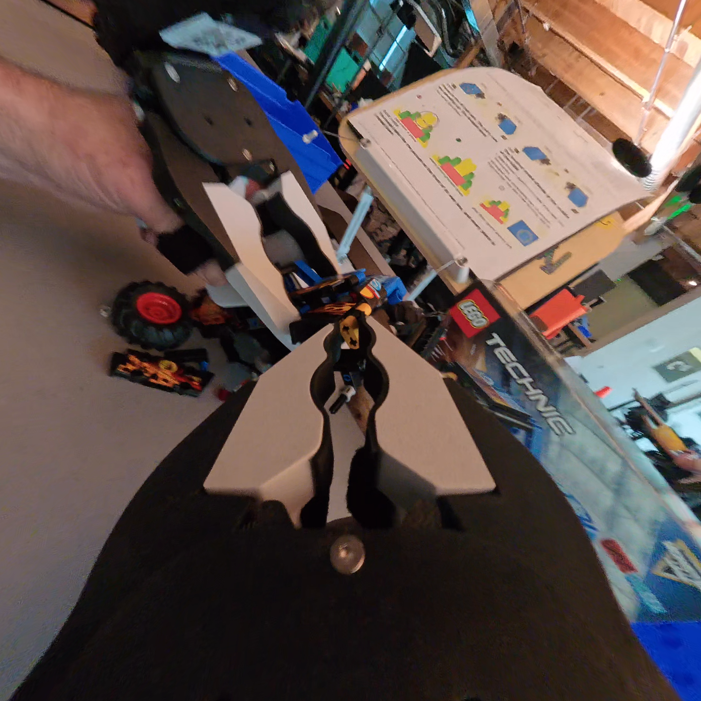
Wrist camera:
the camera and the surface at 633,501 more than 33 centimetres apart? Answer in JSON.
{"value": false}

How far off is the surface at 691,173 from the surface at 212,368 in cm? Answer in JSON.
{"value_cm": 565.6}

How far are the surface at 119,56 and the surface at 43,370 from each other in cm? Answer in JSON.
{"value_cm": 17.8}

